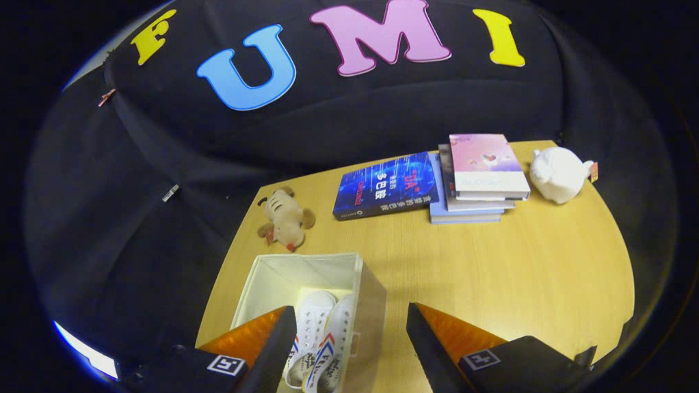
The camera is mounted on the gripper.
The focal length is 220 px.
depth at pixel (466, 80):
55 centimetres
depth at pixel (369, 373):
24 centimetres
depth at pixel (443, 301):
34 centimetres
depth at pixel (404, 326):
33 centimetres
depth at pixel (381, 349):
30 centimetres
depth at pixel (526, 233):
37 centimetres
